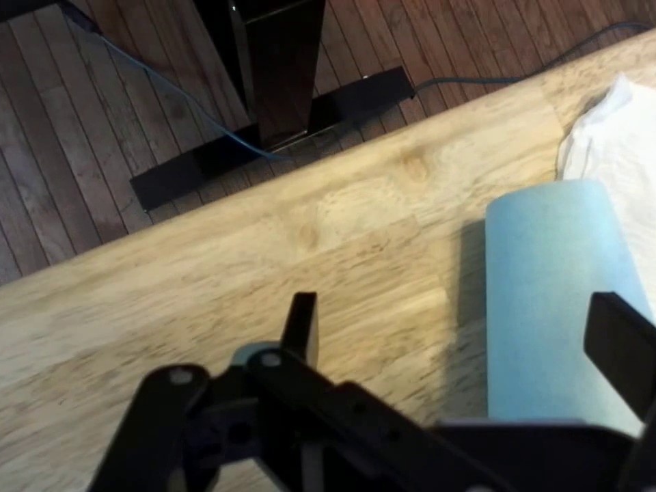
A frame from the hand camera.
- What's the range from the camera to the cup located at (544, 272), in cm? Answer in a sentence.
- The depth of the cup located at (544, 272) is 20.9 cm.
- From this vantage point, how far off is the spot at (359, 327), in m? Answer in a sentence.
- The spot at (359, 327) appears at a camera distance of 0.250 m.
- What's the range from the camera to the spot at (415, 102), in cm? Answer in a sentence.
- The z-distance from the camera to the spot at (415, 102) is 122.2 cm.
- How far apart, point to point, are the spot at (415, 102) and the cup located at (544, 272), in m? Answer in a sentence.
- The spot at (415, 102) and the cup located at (544, 272) are 1.084 m apart.
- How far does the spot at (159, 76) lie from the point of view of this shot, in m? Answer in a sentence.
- From where the picture was taken, the spot at (159, 76) is about 1.148 m away.
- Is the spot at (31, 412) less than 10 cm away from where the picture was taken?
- No
